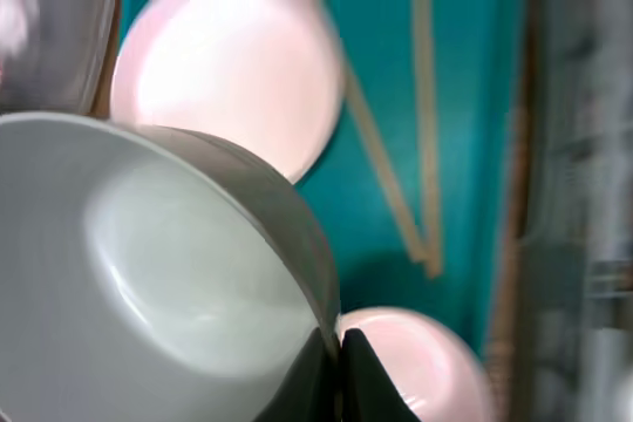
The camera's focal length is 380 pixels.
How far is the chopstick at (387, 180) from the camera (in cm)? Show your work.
Actual span: about 14.7 cm
Opposite edges: (345, 74), (419, 260)
Span in the image = sqrt((419 - 345)^2 + (260 - 74)^2) = 200 px
Depth = focal length * actual span / span in the image = 380 * 14.7 / 200 = 27.9 cm
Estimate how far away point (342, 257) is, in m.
0.280
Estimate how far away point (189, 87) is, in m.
0.303
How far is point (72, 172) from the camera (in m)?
0.123
